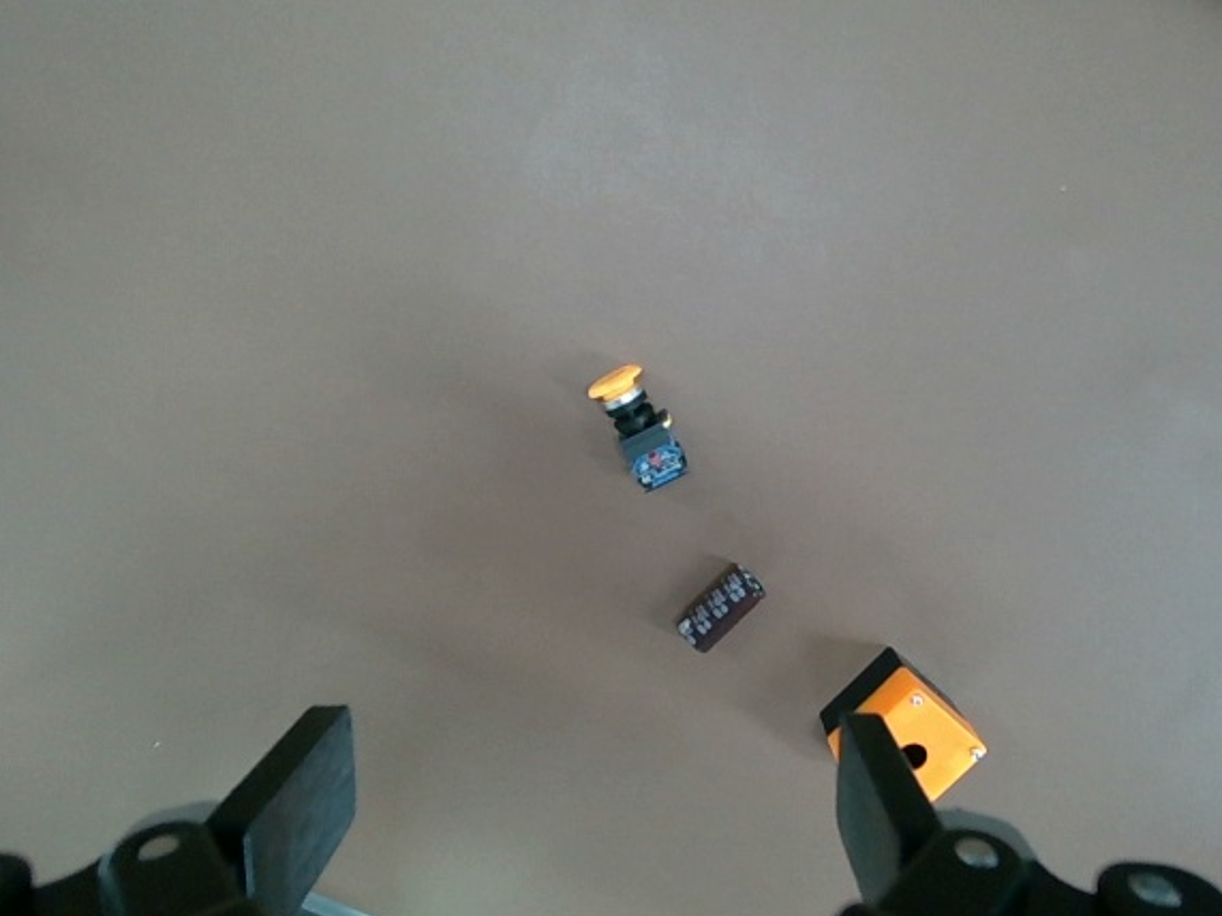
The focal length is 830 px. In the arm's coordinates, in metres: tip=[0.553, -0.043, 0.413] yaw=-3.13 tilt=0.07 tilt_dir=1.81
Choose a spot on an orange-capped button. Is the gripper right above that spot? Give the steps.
Orange-capped button: pixel (636, 424)
Going straight down, the gripper lands at: (626, 417)
Error right in the picture: about 0.007 m
Error up in the picture: about -0.005 m
Picture right, in the arm's axes = (cos(yaw), sin(yaw)) = (cos(-3.13), sin(-3.13)) = (-1.000, -0.012)
Picture up, in the arm's axes = (-sin(yaw), cos(yaw)) = (0.012, -1.000)
Move = error right * picture right + error up * picture up = 0.007 * (-1.000, -0.012) + (-0.005) * (0.012, -1.000) = (-0.007, 0.005) m
New position = tip + move = (0.553, -0.043) + (-0.007, 0.005) = (0.546, -0.038) m
Distance to move = sqrt((-0.007)^2 + 0.005^2) = 0.009 m
Lined up (within 0.02 m)? 0.009 < 0.02, so yes
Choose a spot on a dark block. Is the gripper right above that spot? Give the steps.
Dark block: pixel (720, 606)
Going straight down, the gripper lands at: (626, 417)
Error right in the picture: about 0.062 m
Error up in the picture: about -0.135 m
Picture right, in the arm's axes = (cos(yaw), sin(yaw)) = (cos(-3.13), sin(-3.13)) = (-1.000, -0.012)
Picture up, in the arm's axes = (-sin(yaw), cos(yaw)) = (0.012, -1.000)
Move = error right * picture right + error up * picture up = 0.062 * (-1.000, -0.012) + (-0.135) * (0.012, -1.000) = (-0.064, 0.134) m
New position = tip + move = (0.553, -0.043) + (-0.064, 0.134) = (0.489, 0.091) m
Distance to move = sqrt((-0.064)^2 + 0.134^2) = 0.148 m
Lined up (within 0.02 m)? 0.148 >= 0.02, so no
